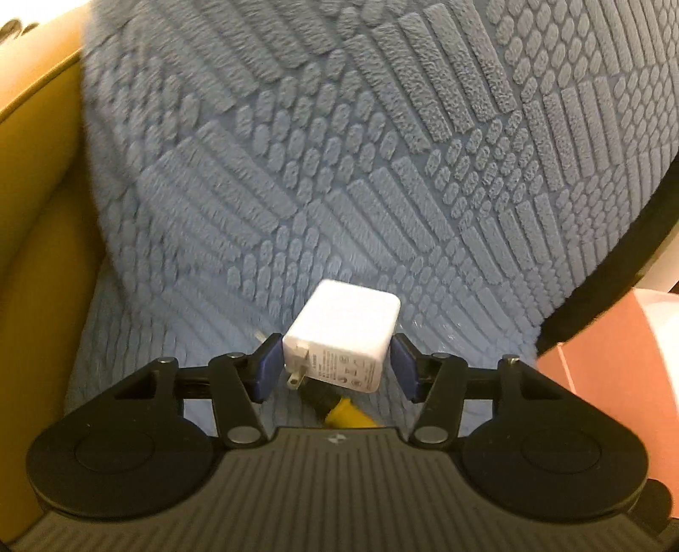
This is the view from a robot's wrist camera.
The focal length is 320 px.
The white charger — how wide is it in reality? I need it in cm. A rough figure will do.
4cm

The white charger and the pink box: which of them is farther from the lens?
The pink box

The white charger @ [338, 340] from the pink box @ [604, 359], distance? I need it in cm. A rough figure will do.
20cm

